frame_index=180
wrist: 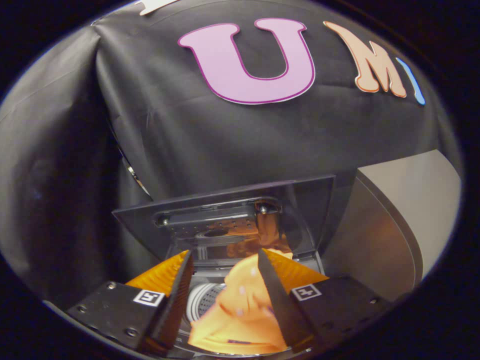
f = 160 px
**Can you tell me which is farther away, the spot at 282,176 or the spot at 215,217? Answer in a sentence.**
Comparing how far the spot at 282,176 and the spot at 215,217 are from the camera, the farther is the spot at 282,176.

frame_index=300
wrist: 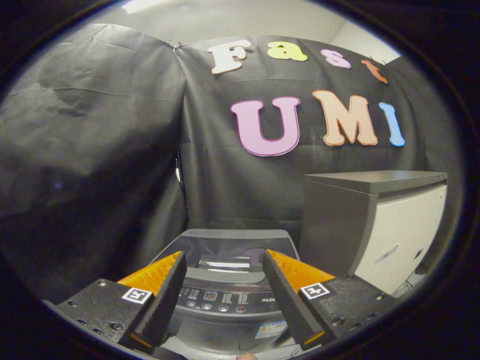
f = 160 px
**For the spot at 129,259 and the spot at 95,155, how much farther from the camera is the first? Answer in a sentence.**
The spot at 129,259 sits deeper in the scene than the spot at 95,155, by 62 mm.

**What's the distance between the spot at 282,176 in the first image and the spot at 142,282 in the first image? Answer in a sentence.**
A string stretched from the spot at 282,176 in the first image to the spot at 142,282 in the first image would measure 434 mm.

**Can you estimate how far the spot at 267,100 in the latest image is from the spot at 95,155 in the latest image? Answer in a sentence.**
Measured in 3D, the distance from the spot at 95,155 in the latest image to the spot at 267,100 in the latest image is 424 mm.

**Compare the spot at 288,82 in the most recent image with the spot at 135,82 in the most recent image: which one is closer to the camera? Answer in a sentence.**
Out of the spot at 288,82 in the most recent image and the spot at 135,82 in the most recent image, closest to the camera is the spot at 135,82 in the most recent image.

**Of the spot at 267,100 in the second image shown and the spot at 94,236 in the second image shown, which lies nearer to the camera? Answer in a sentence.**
The spot at 267,100 in the second image shown and the spot at 94,236 in the second image shown differ in depth, and the closer of them is the spot at 94,236 in the second image shown.

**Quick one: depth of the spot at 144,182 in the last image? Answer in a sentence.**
The distance between the lens and the spot at 144,182 in the last image is 351 mm.

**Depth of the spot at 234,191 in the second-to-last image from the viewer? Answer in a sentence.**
From the lens, the spot at 234,191 in the second-to-last image is about 202 mm away.

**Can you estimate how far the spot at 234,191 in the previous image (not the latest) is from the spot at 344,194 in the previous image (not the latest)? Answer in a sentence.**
In the real scene, the spot at 344,194 in the previous image (not the latest) and the spot at 234,191 in the previous image (not the latest) are separated by 444 mm, point to point.

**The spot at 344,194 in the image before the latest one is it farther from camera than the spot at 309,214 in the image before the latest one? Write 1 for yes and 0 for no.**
1

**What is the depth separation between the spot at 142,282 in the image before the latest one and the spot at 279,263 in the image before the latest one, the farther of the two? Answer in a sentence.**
The front-to-back separation from the spot at 142,282 in the image before the latest one back to the spot at 279,263 in the image before the latest one is 37 mm.

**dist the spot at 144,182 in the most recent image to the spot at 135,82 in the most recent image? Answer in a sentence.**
The 3D distance between the spot at 144,182 in the most recent image and the spot at 135,82 in the most recent image comes to 298 mm.

